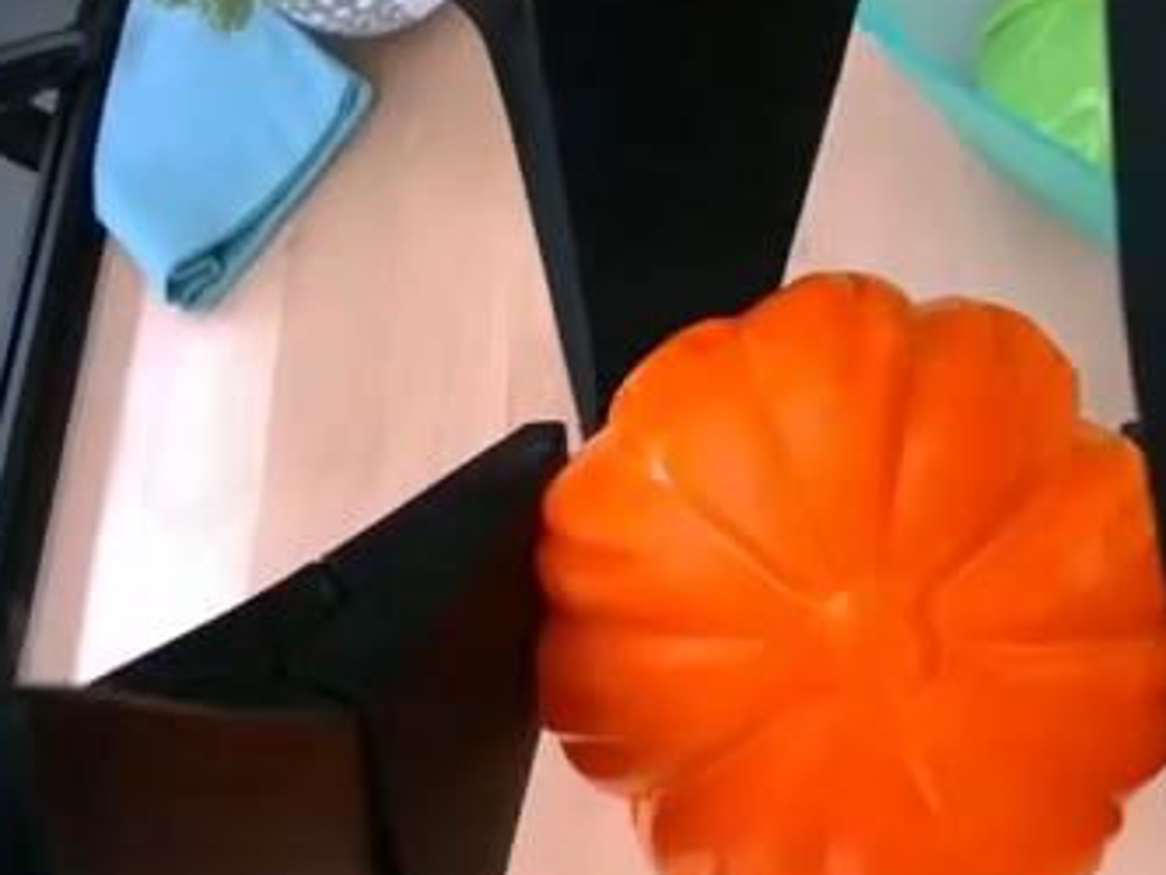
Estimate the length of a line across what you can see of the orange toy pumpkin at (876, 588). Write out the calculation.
Real span ~ 4.1 cm
Edge pixels: (547, 588), (1164, 588)
Apparent span = 1164 - 547 = 617 px
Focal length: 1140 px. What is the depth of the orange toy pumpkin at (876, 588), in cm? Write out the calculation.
Distance = focal length * real span / apparent span = 1140 * 4.1 / 617 = 7.6 cm
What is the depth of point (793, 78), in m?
0.120
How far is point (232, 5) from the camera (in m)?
0.338
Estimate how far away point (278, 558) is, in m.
0.338
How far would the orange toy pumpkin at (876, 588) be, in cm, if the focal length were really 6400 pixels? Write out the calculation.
Distance = focal length * real span / apparent span = 6400 * 4.1 / 617 = 42.5 cm
